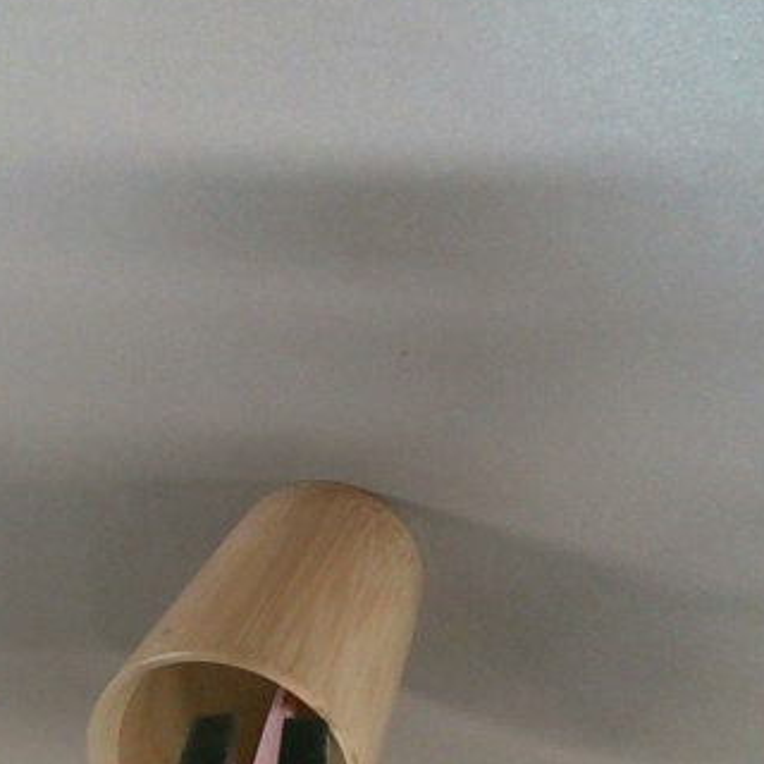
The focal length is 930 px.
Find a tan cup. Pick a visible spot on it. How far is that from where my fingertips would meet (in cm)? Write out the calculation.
Where the fingertips would meet: pixel (259, 762), depth ~ 16.4 cm
Tan cup: pixel (302, 602), depth ~ 27.8 cm
Forward = object depth - fingertip depth = 27.8 - 16.4 = 11.4 cm
Right of the fingertips ~ 0.5 cm
Down from the fingertips ~ -0.7 cm
Straight-line distance = sqrt(forward**2 + right**2 + down**2) = sqrt(11.4**2 + 0.5**2 + (-0.7)**2) = 11.4 cm
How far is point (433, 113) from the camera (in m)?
0.308
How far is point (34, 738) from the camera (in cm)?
44.2
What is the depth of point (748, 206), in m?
0.293
